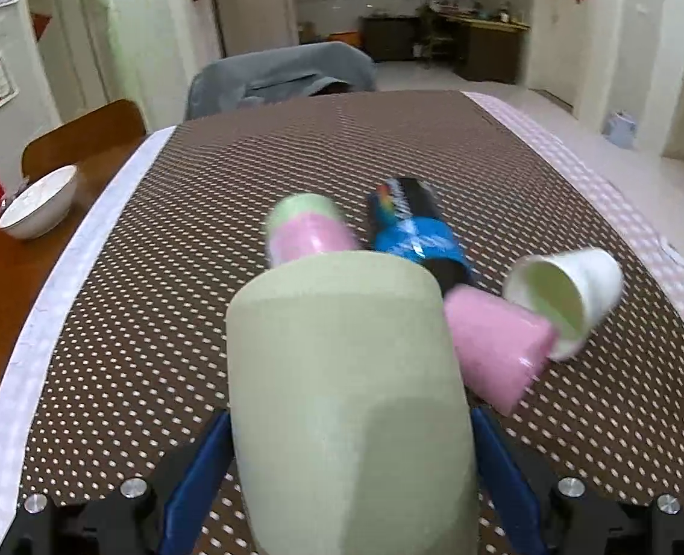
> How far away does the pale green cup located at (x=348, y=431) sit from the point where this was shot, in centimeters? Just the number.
8.3
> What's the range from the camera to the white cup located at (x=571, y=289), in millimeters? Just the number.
201
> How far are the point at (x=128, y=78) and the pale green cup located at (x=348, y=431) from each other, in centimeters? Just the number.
246.5
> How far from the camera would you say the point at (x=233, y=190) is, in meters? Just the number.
0.427
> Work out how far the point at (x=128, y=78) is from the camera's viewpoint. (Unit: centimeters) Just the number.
175.0
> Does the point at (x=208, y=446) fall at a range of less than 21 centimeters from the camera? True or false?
true
